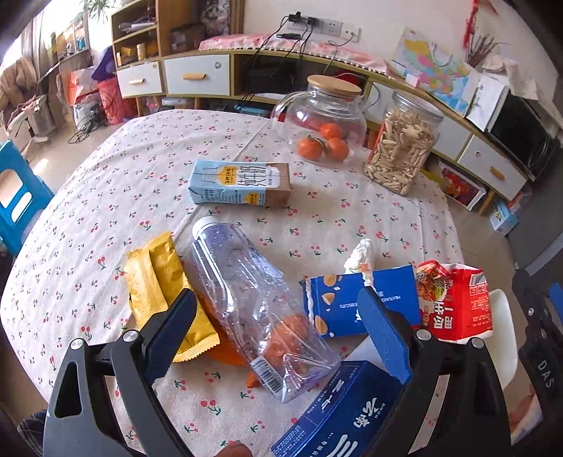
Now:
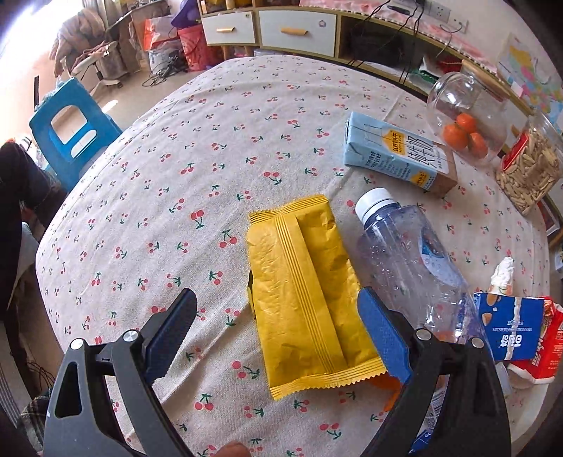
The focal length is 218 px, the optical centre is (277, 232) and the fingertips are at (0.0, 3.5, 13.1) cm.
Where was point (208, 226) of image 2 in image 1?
[108, 267]
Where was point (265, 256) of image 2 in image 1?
[133, 278]
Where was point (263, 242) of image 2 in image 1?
[132, 269]
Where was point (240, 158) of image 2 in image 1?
[126, 214]
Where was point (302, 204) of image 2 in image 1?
[156, 240]
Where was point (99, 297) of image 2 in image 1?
[49, 329]
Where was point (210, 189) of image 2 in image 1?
[108, 241]
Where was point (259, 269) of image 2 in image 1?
[131, 287]
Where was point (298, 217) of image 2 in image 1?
[151, 250]
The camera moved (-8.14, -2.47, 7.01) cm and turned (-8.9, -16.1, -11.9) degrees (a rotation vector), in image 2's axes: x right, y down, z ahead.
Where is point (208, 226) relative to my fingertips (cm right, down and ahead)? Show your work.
Same point in image 1: (108, 267)
Lens distortion: significant, but it mostly cancels in the depth
Corrected for the turn = (108, 267) rotated by (8.9, 16.1, 11.9) degrees = (191, 206)
Shift in y = 206 − 226 = -20 px
Pixels from centre = 206 − 232 = -26 px
Depth = (focal length × move down − pixels from centre × move ahead) ÷ shift = (218 × (-2.47) − (-26) × 7.01) ÷ (-20) = (-538.46 − (-182.26)) ÷ (-20) = -356.2 ÷ (-20) = 17.8 cm
Right of the camera ≈ -5.9 cm
Down from the camera ≈ -0.5 cm
Offset = (right, down, depth) − fingertips = (-5.9, -0.5, 17.8) − (0.0, 3.5, 13.1) = (-5.9, -4.0, 4.7) cm
Between the fingers? no
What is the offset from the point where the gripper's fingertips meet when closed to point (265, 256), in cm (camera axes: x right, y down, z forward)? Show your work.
Same point in image 1: (133, 278)
Lens distortion: too large to triangulate
Depth by eye ≈ 14.0 cm
Right of the camera = (x − centre x) × depth ÷ focal length = (265 − 277) × 14.0 ÷ 218 = -0.8 cm
Down from the camera = (y − centre y) × depth ÷ focal length = (256 − 232) × 14.0 ÷ 218 = 1.5 cm
Offset = (right, down, depth) − fingertips = (-0.8, 1.5, 14.0) − (0.0, 3.5, 13.1) = (-0.8, -2.0, 0.9) cm
Between the fingers? maybe
